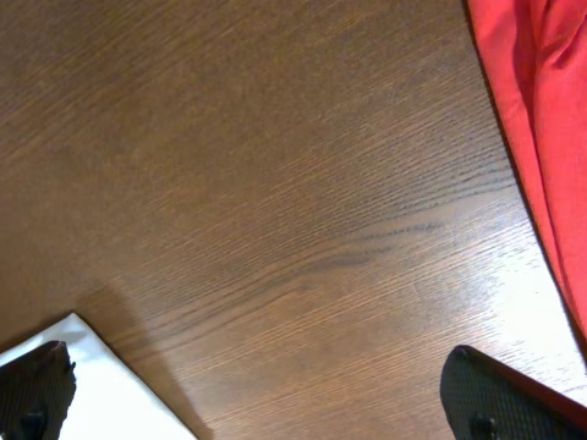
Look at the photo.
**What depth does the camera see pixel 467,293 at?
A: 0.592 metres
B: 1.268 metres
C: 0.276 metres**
C

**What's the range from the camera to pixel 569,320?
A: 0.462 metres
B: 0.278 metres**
B

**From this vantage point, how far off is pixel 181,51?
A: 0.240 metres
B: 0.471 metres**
A

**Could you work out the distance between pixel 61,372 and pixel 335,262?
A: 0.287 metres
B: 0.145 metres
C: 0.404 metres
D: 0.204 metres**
D

